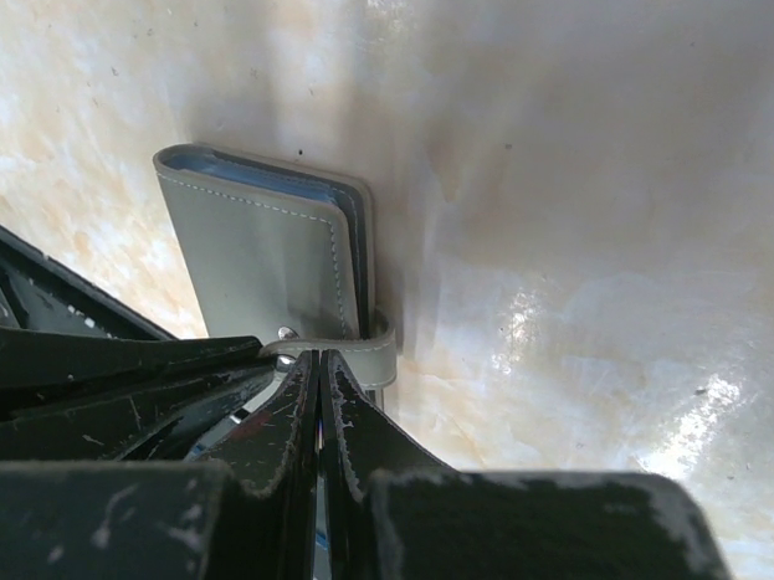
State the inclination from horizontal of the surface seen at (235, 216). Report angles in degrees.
6
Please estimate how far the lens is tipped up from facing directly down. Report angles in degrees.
48
